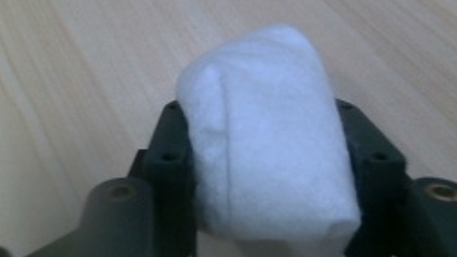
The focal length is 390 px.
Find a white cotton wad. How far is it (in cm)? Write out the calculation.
Pixel: (256, 97)
Edge pixels: (196, 176), (344, 146)
Size in pixels = √((344 − 196)² + (176 − 146)²) = 151 px
Actual size ≈ 3.0 cm
Depth = focal length × actual size ÷ size in pixels = 390 × 3.0 ÷ 151 = 7.7 cm
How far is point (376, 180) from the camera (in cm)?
7.1
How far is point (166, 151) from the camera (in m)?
0.07
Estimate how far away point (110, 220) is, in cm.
6.1
